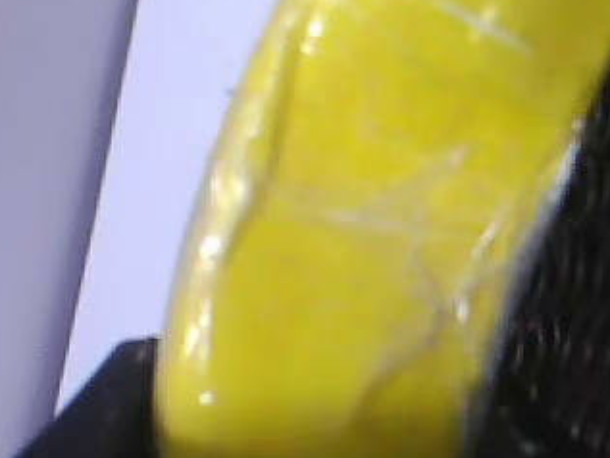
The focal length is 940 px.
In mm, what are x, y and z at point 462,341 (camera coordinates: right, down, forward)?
(14, 10, 88)

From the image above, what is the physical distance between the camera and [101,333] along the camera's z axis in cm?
36.3

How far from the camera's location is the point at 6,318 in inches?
15.82

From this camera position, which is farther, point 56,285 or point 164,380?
point 56,285

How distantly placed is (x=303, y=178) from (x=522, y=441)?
0.034 meters

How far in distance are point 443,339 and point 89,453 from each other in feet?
0.114

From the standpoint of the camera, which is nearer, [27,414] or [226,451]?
[226,451]

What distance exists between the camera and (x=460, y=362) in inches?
3.48

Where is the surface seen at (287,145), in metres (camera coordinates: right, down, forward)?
(-0.002, -0.008, 0.086)

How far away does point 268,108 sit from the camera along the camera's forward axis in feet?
0.283

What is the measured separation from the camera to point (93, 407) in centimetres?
9.9

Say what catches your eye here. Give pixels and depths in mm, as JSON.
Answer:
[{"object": "banana", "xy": [433, 172], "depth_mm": 87}]

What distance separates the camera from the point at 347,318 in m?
0.086

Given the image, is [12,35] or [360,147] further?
[12,35]

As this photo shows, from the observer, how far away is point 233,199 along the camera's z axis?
0.284ft

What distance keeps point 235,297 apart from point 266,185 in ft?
0.034

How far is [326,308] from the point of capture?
0.086 m

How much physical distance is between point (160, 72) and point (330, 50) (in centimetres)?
28.6
